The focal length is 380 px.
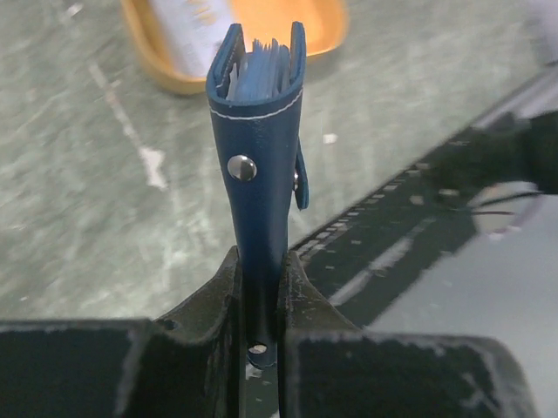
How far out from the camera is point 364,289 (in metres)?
0.40

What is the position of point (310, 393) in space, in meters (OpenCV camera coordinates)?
(0.003, 0.015, 0.030)

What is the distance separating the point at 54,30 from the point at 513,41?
0.58 metres

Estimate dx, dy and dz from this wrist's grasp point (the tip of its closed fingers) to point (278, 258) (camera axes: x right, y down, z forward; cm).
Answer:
(0.4, -0.4, -3.9)

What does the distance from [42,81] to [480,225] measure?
49.6cm

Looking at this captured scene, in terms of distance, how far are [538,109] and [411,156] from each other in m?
0.28

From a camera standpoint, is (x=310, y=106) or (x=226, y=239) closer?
(x=226, y=239)

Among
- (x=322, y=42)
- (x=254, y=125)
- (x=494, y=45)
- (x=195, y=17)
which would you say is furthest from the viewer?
(x=494, y=45)

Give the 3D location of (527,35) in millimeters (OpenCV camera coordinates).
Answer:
(374, -261, 555)

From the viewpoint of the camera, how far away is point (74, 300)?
28.1 cm

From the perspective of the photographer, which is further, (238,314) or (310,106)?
(310,106)

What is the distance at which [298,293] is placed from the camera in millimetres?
96

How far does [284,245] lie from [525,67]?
0.61 metres

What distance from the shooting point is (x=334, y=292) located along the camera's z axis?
1.242ft

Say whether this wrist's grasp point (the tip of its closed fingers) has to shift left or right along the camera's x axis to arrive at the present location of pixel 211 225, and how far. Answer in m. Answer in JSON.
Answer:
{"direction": "left", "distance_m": 0.055}

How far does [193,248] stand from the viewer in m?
0.32

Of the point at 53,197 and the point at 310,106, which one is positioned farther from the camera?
the point at 310,106

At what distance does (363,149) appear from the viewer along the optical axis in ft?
1.33

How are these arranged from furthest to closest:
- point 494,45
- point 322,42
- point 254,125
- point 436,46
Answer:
1. point 494,45
2. point 436,46
3. point 322,42
4. point 254,125

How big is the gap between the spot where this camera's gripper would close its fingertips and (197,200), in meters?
0.19

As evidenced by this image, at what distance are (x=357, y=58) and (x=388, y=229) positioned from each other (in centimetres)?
18.9

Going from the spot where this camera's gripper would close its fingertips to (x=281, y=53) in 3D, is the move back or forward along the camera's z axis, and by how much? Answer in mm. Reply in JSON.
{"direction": "back", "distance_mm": 49}

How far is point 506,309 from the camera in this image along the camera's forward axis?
1.648ft

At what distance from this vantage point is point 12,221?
0.27m

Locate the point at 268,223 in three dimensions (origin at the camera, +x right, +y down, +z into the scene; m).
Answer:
(-0.003, 0.004, 0.098)

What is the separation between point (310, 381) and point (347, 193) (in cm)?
37.2

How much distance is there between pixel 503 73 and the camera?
524mm
